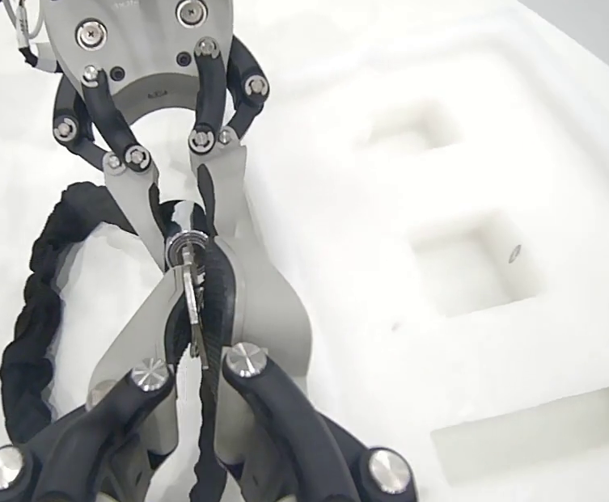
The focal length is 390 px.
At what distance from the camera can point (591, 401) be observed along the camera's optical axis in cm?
19.5

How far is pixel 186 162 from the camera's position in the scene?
0.29 metres

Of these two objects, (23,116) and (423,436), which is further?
(23,116)

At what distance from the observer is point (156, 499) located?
19.1 cm

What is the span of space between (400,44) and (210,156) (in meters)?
0.20

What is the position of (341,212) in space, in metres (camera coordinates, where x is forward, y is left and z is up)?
(0.235, -0.019, 0.022)

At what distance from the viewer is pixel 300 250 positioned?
8.81 inches

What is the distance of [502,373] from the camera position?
0.20 meters

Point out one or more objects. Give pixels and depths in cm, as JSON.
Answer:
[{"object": "silver key", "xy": [192, 310], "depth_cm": 10.9}]

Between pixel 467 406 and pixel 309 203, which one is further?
pixel 309 203

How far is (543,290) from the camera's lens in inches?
8.54

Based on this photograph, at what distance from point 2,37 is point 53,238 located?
305mm

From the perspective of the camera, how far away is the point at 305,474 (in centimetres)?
6.6

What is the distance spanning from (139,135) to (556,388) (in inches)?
12.37

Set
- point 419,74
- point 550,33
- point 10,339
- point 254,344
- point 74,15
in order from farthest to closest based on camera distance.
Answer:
1. point 550,33
2. point 419,74
3. point 10,339
4. point 74,15
5. point 254,344

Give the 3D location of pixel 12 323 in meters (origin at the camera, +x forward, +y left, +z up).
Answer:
(0.232, 0.205, -0.051)

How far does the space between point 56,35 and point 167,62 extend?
0.04 metres

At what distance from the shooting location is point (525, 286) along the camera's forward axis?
21.9 centimetres
